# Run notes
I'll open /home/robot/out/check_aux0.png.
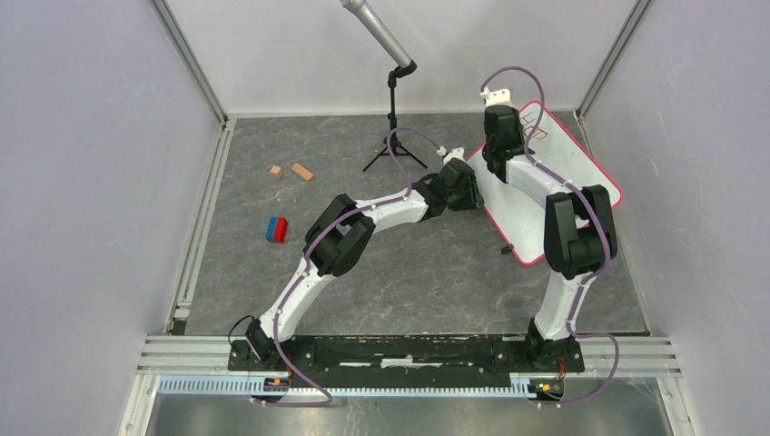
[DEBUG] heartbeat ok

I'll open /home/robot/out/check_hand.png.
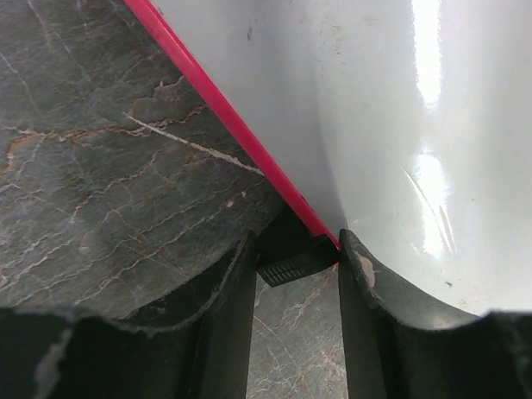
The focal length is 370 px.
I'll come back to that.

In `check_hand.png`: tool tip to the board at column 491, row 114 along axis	45 mm.
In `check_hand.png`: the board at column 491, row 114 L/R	Right.
